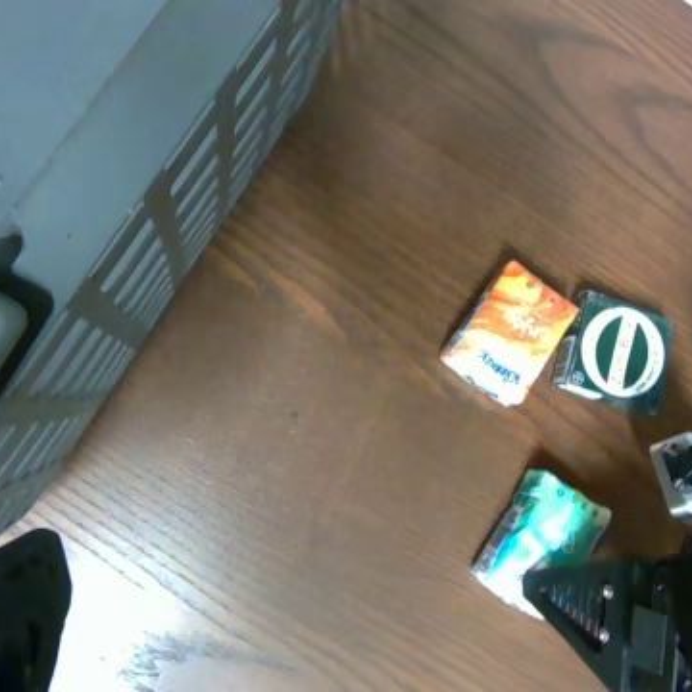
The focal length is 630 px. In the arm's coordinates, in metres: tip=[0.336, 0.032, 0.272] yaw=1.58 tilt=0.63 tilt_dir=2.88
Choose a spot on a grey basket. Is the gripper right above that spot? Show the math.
Grey basket: pixel (122, 183)
Spot straight below the gripper: (271, 475)
Error right in the image ≈ -0.054 m
Error up in the image ≈ 0.091 m
Image right, in the arm's axes = (cos(yaw), sin(yaw)) = (cos(1.58), sin(1.58)) = (-0.009, 1.000)
Image up, in the arm's axes = (-sin(yaw), cos(yaw)) = (-1.000, -0.009)
Move = error right · image right + error up · image up = -0.054 · (-0.009, 1.000) + 0.091 · (-1.000, -0.009) = (-0.091, -0.055) m
Goal = tip + move = (0.336, 0.032) + (-0.091, -0.055) = (0.245, -0.023) m
Length of the move = √((-0.091)² + (-0.055)²) = 0.106 m
Lined up (within 0.02 m)? 0.106 ≥ 0.02, so no
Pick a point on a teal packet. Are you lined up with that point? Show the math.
Teal packet: pixel (548, 529)
Spot straight below the gripper: (271, 475)
Error right in the image ≈ 0.159 m
Error up in the image ≈ -0.029 m
Image right, in the arm's axes = (cos(yaw), sin(yaw)) = (cos(1.58), sin(1.58)) = (-0.009, 1.000)
Image up, in the arm's axes = (-sin(yaw), cos(yaw)) = (-1.000, -0.009)
Move = error right · image right + error up · image up = 0.159 · (-0.009, 1.000) + (-0.029) · (-1.000, -0.009) = (0.028, 0.159) m
Goal = tip + move = (0.336, 0.032) + (0.028, 0.159) = (0.364, 0.191) m
Length of the move = √(0.028² + 0.159²) = 0.161 m
Lined up (within 0.02 m)? 0.161 ≥ 0.02, so no
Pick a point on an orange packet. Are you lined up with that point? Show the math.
Orange packet: pixel (502, 345)
Spot straight below the gripper: (271, 475)
Error right in the image ≈ 0.132 m
Error up in the image ≈ 0.077 m
Image right, in the arm's axes = (cos(yaw), sin(yaw)) = (cos(1.58), sin(1.58)) = (-0.009, 1.000)
Image up, in the arm's axes = (-sin(yaw), cos(yaw)) = (-1.000, -0.009)
Move = error right · image right + error up · image up = 0.132 · (-0.009, 1.000) + 0.077 · (-1.000, -0.009) = (-0.078, 0.131) m
Goal = tip + move = (0.336, 0.032) + (-0.078, 0.131) = (0.258, 0.163) m
Length of the move = √((-0.078)² + 0.131²) = 0.152 m
Lined up (within 0.02 m)? 0.152 ≥ 0.02, so no
